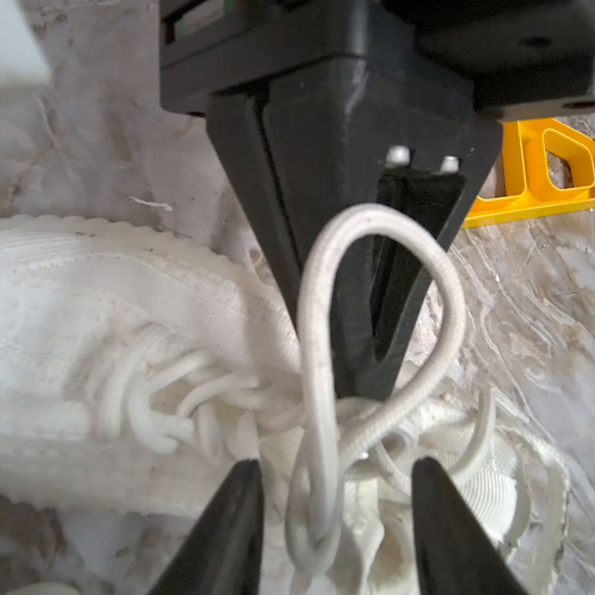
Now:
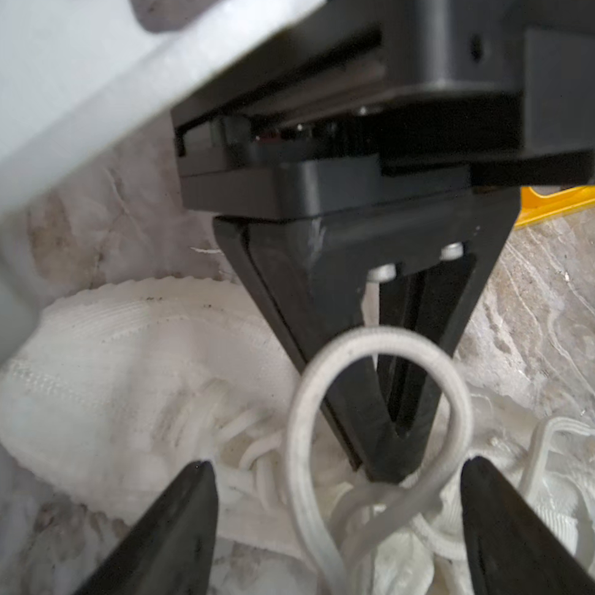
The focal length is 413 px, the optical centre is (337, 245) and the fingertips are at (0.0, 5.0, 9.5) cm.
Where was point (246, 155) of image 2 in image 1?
[270, 15]
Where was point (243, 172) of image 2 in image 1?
[270, 25]
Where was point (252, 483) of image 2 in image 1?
[193, 430]
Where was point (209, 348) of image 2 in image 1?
[148, 290]
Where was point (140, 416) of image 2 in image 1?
[51, 364]
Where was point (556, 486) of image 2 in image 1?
[500, 446]
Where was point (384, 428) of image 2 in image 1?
[366, 344]
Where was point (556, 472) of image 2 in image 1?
[504, 426]
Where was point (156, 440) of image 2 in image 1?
[69, 390]
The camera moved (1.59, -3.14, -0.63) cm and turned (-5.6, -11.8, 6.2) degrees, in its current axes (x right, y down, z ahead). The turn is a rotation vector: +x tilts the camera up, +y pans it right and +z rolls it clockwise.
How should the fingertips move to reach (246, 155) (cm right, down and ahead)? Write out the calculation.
Same point in image 1: (270, 15)
Lens distortion: small
With the camera's turn undone = (270, 15) rotated by (5.6, 11.8, -6.2) degrees = (326, -32)
Shift in y = -32 - 155 = -187 px
Pixels from centre = -32 - 245 = -277 px
Depth = (focal length × move down - pixels from centre × move ahead) / shift = (413 × (-3.14) - (-277) × (-0.63)) / (-187) = (-1296.82 - 174.51) / (-187) = -1471.33 / (-187) = 7.9 cm
Right of the camera = (x - centre x) × depth / focal length = (246 - 337) × 7.9 / 413 = -1.7 cm
Down from the camera = (y - centre y) × depth / focal length = (155 - 245) × 7.9 / 413 = -1.7 cm
From the fingertips = (right, down, depth) - fingertips = (-1.7, -1.7, 7.9) - (0.0, 5.0, 9.5) = (-1.7, -6.7, -1.6) cm
Between the fingers? no
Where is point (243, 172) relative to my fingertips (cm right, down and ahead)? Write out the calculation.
Same point in image 1: (270, 25)
Lens distortion: small
With the camera's turn undone = (270, 25) rotated by (5.6, 11.8, -6.2) degrees = (328, -21)
Shift in y = -21 - 172 = -193 px
Pixels from centre = -21 - 245 = -266 px
Depth = (focal length × move down - pixels from centre × move ahead) / shift = (413 × (-3.14) - (-266) × (-0.63)) / (-193) = (-1296.82 - 167.58) / (-193) = -1464.4 / (-193) = 7.6 cm
Right of the camera = (x - centre x) × depth / focal length = (243 - 337) × 7.6 / 413 = -1.7 cm
Down from the camera = (y - centre y) × depth / focal length = (172 - 245) × 7.6 / 413 = -1.3 cm
From the fingertips = (right, down, depth) - fingertips = (-1.7, -1.3, 7.6) - (0.0, 5.0, 9.5) = (-1.7, -6.3, -1.9) cm
Between the fingers? no
